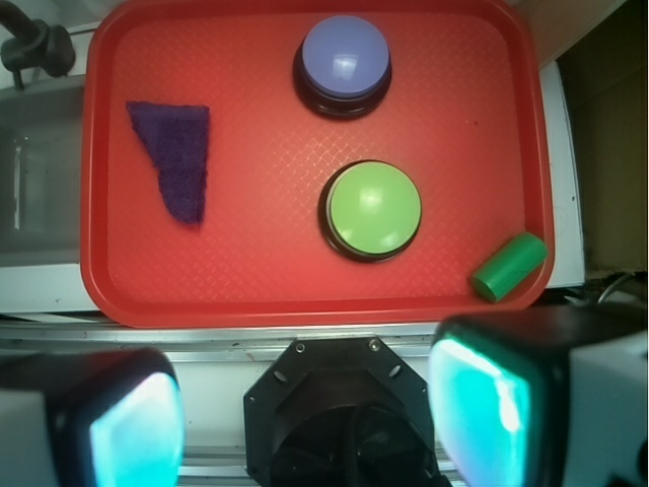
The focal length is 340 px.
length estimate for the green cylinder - 72 mm
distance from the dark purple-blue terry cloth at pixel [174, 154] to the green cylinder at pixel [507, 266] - 300 mm
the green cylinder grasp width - 32 mm
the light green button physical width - 73 mm
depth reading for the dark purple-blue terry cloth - 285 mm
